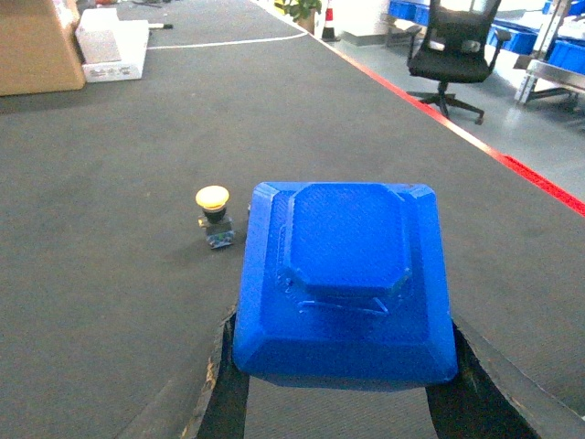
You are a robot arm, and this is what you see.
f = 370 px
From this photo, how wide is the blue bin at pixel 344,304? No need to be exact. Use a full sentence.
From the image, the width of the blue bin at pixel 344,304 is estimated at 43 mm.
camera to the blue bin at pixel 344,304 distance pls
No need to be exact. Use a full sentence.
Looking through the camera, the blue bin at pixel 344,304 is about 69 mm away.
